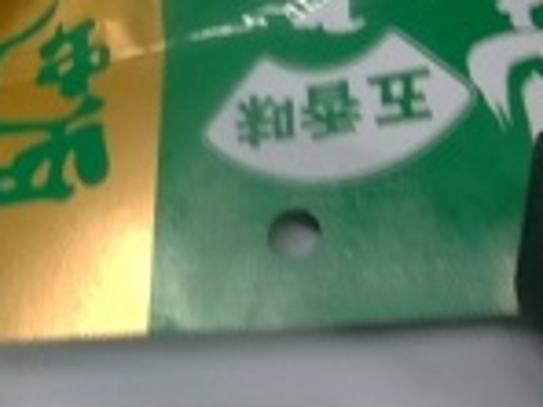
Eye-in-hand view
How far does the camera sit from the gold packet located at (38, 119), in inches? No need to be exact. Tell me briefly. In camera coordinates, the gold packet located at (38, 119) has a depth of 6 inches.
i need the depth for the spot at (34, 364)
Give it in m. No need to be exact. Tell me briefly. Relative to the camera, the spot at (34, 364) sits at a depth of 0.14 meters.
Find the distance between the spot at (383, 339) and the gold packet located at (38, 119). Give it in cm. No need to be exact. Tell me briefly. Between the spot at (383, 339) and the gold packet located at (38, 119), the distance is 7 centimeters.
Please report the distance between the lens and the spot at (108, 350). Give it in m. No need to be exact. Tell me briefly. From the lens, the spot at (108, 350) is about 0.13 meters away.
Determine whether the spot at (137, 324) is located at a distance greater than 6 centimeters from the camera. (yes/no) Yes
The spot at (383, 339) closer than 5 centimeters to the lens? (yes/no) No
